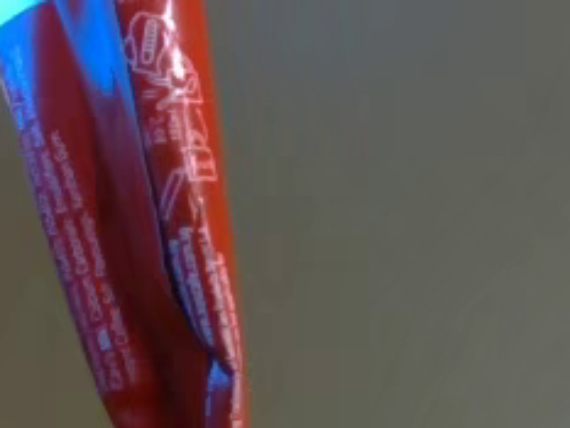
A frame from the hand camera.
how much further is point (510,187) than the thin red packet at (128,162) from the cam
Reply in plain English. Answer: Point (510,187) is farther by 4.8 in.
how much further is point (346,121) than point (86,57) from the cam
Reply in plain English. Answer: Point (346,121) is farther by 4.5 in.
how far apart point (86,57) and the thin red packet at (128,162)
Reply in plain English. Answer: Looks like 0.5 in.
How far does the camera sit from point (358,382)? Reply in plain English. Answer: It's roughly 8.4 in from the lens.
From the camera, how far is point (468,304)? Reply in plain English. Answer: Depth: 8.3 in.
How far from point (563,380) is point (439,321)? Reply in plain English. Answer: I'd say 1.5 in.
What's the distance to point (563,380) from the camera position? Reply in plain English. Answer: Maybe 8.6 in.
